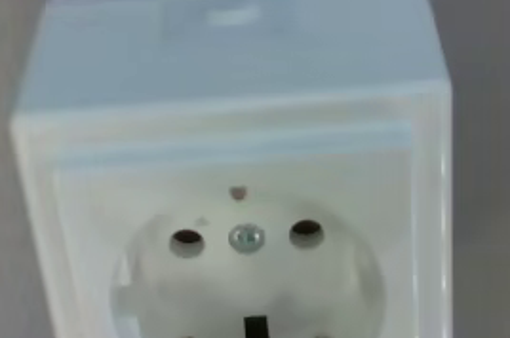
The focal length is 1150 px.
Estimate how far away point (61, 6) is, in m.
0.188
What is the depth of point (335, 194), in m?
0.157
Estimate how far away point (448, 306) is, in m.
0.169
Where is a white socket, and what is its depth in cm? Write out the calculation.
Pixel: (231, 112)
Edge pixels: (30, 218), (450, 191)
Apparent size = √((450 - 30)² + (218 - 191)²) = 421 px
Physical size ≈ 5.8 cm
Distance = focal length · physical size / apparent size = 1150 · 5.8 / 421 = 15.8 cm
